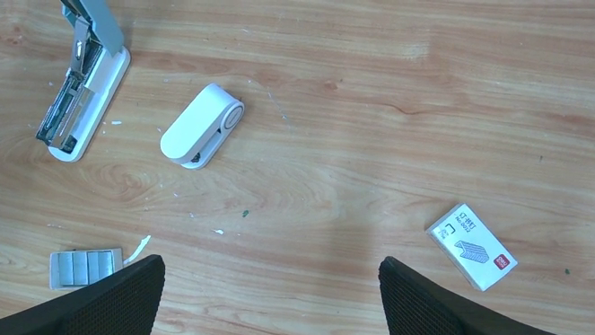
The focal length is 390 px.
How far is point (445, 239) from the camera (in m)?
0.264
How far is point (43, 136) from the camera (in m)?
0.294
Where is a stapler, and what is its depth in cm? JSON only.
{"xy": [100, 60], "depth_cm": 28.8}
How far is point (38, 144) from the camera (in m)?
0.327
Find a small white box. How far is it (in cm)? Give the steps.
Pixel: (480, 256)
Edge pixels: (445, 215), (499, 278)
Span in pixels = sqrt((499 - 445)^2 + (278 - 215)^2) = 83 px
Actual span: about 5.6 cm
Depth = focal length * actual span / span in pixels = 390 * 5.6 / 83 = 26.3 cm
